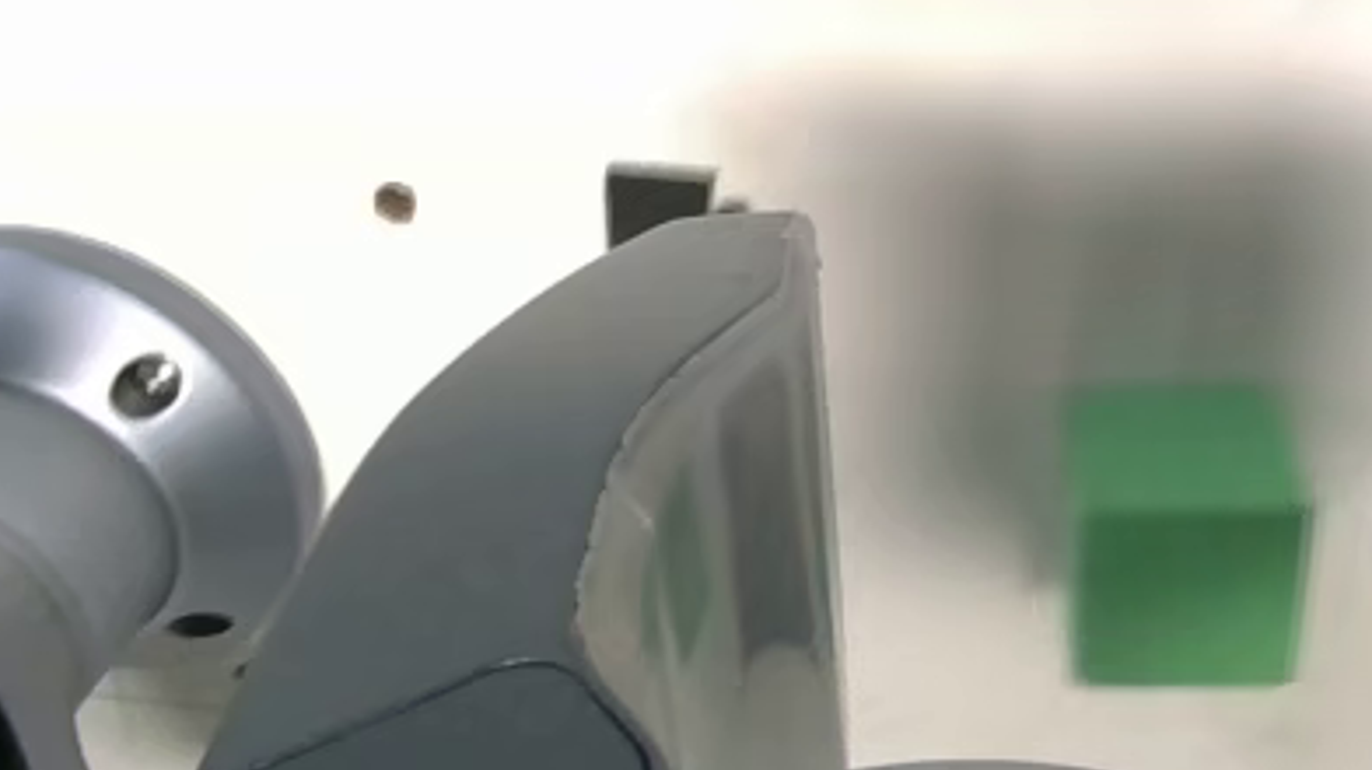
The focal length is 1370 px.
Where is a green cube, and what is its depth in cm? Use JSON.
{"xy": [1195, 516], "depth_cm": 22.8}
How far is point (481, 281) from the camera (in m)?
0.263
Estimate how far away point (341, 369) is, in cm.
27.7
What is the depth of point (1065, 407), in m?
0.265
